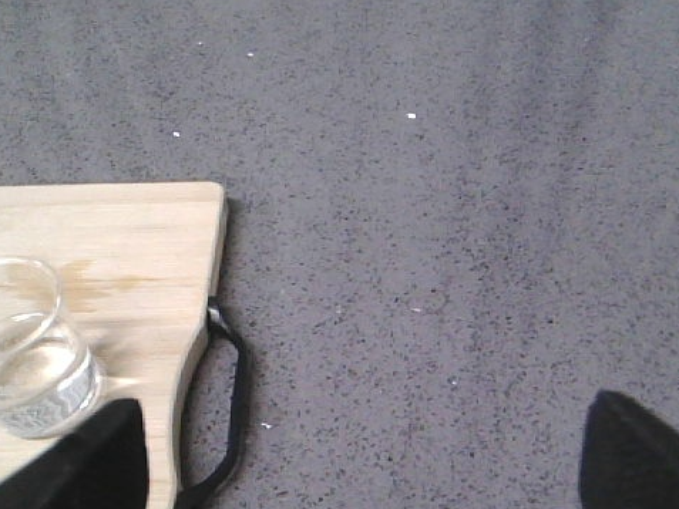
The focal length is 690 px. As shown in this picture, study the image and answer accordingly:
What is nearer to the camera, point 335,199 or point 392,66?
point 335,199

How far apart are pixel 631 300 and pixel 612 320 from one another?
0.058 feet

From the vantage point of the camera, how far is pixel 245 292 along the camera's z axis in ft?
1.198

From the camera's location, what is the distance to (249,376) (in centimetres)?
32.9

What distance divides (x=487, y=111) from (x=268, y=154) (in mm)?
150

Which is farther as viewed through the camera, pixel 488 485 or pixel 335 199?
pixel 335 199

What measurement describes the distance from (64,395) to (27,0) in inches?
16.52

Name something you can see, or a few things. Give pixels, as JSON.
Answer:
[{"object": "beaker", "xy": [7, 344]}]

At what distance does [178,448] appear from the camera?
296 millimetres

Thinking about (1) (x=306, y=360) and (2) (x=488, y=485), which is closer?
(2) (x=488, y=485)

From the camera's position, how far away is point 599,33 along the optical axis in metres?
0.526

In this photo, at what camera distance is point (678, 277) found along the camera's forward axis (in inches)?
14.17

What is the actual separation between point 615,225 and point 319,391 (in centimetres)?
19.5

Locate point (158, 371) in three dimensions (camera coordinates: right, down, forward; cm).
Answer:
(-7.9, 5.2, 31.1)

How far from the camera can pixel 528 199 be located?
40.5cm

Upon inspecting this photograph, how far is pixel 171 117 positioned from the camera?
471mm

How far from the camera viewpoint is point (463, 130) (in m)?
0.451

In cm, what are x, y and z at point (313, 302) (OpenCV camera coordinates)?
(-1.3, 2.5, 35.9)
